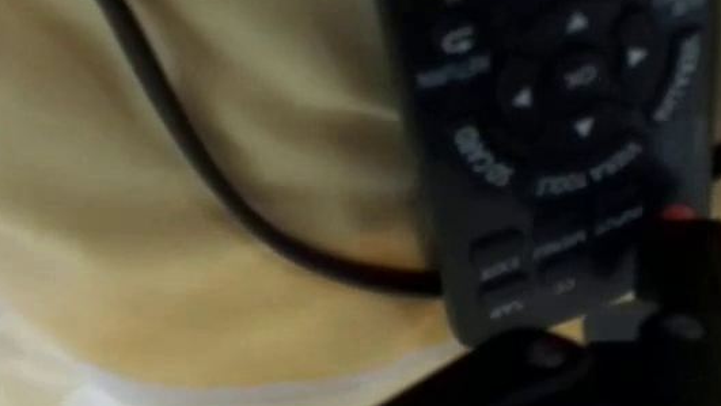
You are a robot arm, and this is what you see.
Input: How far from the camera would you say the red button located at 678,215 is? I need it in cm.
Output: Its depth is about 14.8 cm.
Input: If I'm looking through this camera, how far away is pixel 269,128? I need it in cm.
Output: Roughly 14.1 cm.
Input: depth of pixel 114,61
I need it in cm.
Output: 13.5 cm, roughly.
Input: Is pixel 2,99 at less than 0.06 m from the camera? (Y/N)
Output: N
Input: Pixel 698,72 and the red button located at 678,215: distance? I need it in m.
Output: My estimate is 0.025 m.
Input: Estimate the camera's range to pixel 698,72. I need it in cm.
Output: The depth is 13.3 cm.
